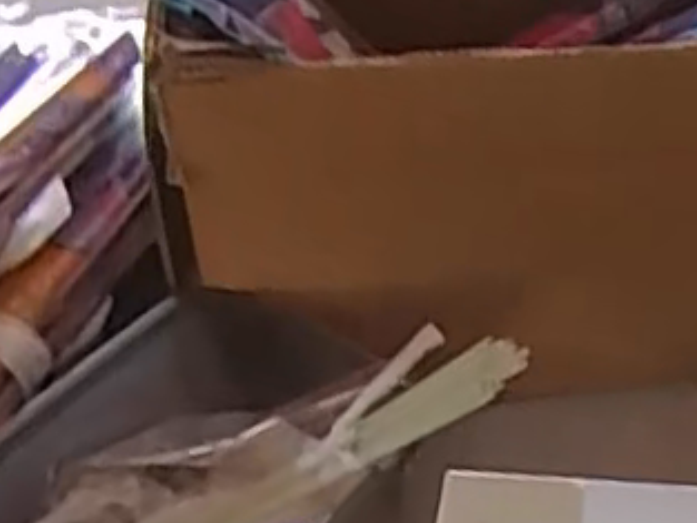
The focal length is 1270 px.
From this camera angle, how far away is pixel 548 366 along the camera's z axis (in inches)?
44.12

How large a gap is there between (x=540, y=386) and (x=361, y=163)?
30.5 centimetres

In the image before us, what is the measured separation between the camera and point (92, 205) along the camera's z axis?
1.24 meters

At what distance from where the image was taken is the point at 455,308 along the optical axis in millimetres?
1062

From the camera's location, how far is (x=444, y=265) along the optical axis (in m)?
1.03

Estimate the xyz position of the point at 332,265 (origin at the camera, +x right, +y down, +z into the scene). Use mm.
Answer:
(-10, 3, 1049)

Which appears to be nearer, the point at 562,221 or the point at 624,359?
the point at 562,221

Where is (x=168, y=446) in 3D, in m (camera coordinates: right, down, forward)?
(-0.136, 0.144, 1.044)

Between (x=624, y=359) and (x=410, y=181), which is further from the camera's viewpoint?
(x=624, y=359)

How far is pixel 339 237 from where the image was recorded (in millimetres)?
1029

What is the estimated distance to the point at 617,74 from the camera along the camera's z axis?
0.87m

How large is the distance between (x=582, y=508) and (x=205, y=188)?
0.51 metres

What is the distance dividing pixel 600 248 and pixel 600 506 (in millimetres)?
438

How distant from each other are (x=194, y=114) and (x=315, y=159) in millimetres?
93

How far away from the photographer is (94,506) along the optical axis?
1.06 m

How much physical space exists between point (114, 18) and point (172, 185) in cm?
36.6

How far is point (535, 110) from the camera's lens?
911 millimetres

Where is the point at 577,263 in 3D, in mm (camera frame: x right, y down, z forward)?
(183, 2, 1001)

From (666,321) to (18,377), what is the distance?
1.790ft

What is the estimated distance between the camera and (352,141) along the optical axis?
96.3 centimetres

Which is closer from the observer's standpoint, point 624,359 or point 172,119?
point 172,119
